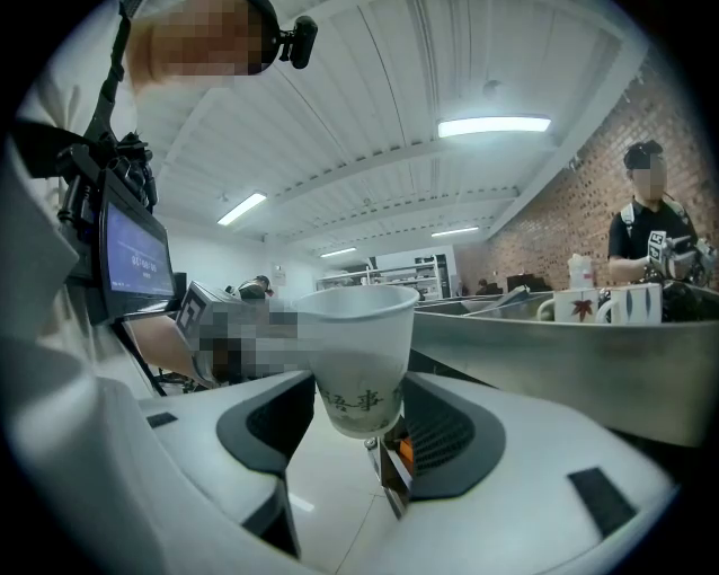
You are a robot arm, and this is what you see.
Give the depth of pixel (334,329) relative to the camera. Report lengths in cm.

7 cm

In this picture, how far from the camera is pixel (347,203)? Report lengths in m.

2.84 m

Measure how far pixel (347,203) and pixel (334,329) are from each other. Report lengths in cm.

316 cm

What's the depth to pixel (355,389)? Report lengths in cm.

8 cm

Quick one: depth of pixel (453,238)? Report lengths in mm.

3719 mm

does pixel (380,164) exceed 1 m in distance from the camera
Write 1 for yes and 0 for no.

1

